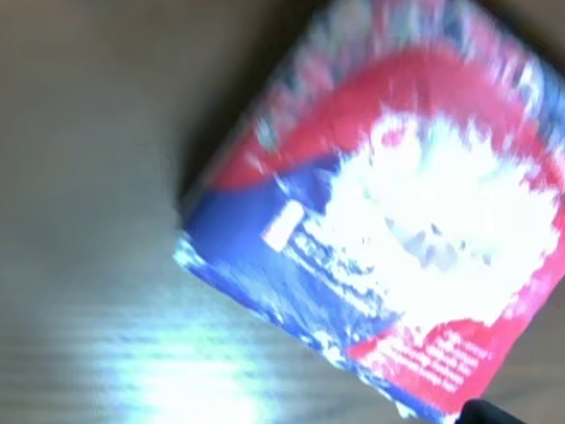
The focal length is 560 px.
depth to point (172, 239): 0.235 m
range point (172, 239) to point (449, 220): 0.111 m
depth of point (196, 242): 0.185 m
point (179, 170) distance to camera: 0.229 m
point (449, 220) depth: 0.188 m
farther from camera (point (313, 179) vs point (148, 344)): Point (148, 344)
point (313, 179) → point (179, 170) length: 0.072 m
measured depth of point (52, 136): 0.216 m
